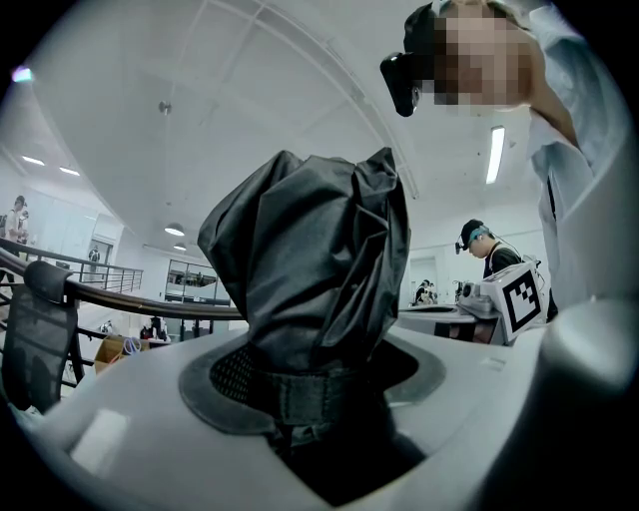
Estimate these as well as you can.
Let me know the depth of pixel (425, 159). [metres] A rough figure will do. 2.2 meters
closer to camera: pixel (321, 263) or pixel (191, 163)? Pixel (321, 263)
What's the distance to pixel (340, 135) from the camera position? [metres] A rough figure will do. 2.1 meters
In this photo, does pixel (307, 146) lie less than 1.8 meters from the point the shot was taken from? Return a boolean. False
